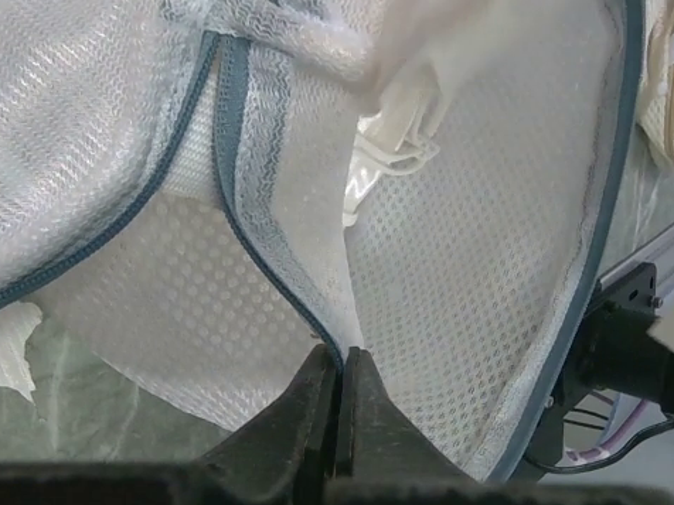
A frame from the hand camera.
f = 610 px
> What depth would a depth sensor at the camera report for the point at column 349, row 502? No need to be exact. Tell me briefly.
Looks like 0.03 meters.
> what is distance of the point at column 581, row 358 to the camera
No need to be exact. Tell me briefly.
Around 0.45 meters.
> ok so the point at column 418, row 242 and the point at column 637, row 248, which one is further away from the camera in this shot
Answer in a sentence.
The point at column 637, row 248, it's more distant.
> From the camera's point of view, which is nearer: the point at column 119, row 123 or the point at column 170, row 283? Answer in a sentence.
The point at column 119, row 123 sits closer.
